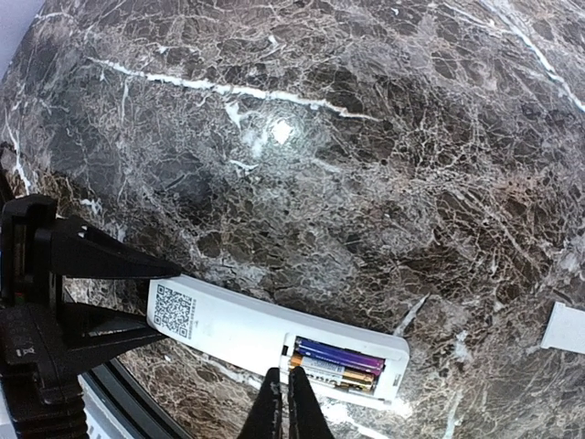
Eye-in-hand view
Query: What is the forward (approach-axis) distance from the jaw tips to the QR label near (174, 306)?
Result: 6.6 cm
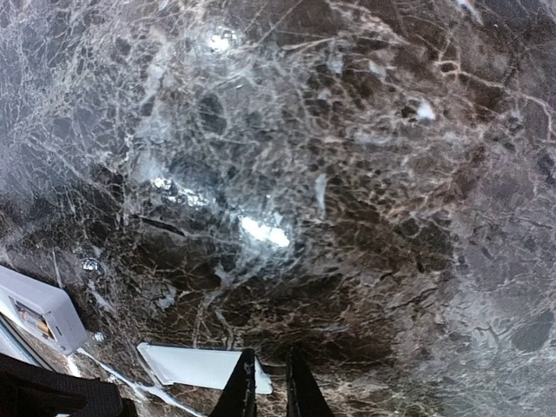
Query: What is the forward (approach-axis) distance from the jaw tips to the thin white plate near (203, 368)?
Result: 1.1 cm
